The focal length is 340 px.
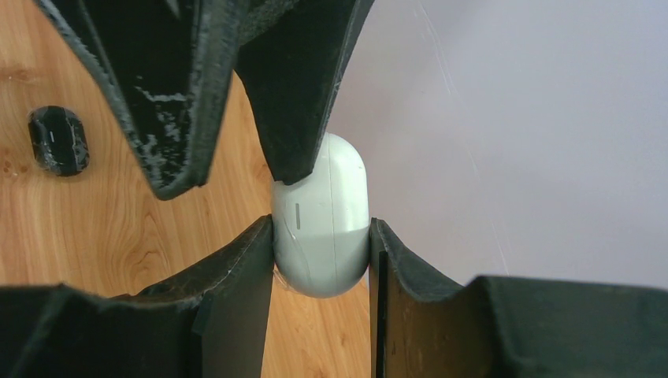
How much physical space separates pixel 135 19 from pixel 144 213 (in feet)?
1.114

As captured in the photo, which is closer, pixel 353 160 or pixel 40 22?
pixel 353 160

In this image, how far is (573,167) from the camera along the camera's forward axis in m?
0.393

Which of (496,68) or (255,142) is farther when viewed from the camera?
(255,142)

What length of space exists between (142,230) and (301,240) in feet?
0.962

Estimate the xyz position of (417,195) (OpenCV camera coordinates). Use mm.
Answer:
(133, 13, 519)

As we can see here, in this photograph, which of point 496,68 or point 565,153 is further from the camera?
point 496,68

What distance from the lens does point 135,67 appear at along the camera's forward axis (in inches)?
2.67

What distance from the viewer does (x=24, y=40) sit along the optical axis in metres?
0.322

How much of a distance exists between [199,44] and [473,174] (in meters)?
0.459

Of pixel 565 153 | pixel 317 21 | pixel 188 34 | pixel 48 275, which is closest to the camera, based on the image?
pixel 188 34

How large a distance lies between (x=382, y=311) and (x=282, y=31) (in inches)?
3.89

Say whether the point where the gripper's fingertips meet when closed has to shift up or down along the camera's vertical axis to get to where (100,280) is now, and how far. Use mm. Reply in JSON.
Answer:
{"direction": "down", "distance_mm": 70}

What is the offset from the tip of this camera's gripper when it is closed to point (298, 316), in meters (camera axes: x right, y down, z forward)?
(-0.039, 0.162, 0.318)

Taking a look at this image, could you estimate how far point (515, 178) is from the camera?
43.3 centimetres

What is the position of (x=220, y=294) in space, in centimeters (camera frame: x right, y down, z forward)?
(-2.6, 2.6, 8.0)

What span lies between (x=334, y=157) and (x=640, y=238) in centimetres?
41.1

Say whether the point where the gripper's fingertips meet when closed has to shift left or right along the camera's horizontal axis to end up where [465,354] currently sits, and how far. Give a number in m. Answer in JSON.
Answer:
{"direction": "right", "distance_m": 0.022}

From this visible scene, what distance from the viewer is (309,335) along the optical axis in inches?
18.61

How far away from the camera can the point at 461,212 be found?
1.574 ft

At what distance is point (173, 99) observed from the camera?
66 mm

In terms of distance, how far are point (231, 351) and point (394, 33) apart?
531 mm

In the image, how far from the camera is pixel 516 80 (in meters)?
0.423

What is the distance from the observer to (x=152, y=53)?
66 mm

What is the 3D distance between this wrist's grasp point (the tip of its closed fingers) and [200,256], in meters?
0.288

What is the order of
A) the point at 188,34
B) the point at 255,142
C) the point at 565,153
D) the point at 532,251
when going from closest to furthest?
the point at 188,34, the point at 565,153, the point at 532,251, the point at 255,142

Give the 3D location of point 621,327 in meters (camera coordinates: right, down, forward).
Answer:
(0.027, 0.013, 0.031)
